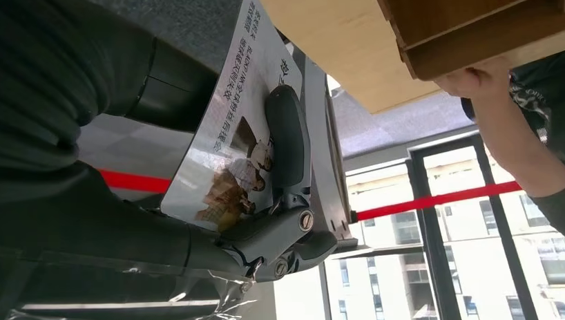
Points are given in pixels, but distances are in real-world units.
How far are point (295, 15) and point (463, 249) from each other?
3.511 meters

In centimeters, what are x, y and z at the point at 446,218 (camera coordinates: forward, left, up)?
(325.0, -181.5, -64.2)

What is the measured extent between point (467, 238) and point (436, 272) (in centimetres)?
49.6

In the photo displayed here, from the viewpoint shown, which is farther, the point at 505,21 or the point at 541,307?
the point at 541,307

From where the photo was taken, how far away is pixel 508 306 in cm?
279.0

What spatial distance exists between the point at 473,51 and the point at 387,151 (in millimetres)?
3515

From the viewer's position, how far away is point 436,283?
10.034ft

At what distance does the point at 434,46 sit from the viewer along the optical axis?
0.789 ft

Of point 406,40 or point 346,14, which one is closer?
point 406,40

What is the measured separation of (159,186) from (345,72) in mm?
634

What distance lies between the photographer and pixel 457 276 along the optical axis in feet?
10.045

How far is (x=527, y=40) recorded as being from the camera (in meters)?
0.205

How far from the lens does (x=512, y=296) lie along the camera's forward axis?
2792mm

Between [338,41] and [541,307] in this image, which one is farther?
[541,307]

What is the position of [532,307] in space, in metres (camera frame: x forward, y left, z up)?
(2.707, -2.326, -1.374)

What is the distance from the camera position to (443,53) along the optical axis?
23.6 centimetres

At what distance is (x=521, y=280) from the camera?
2.782m

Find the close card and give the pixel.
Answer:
(231, 130)
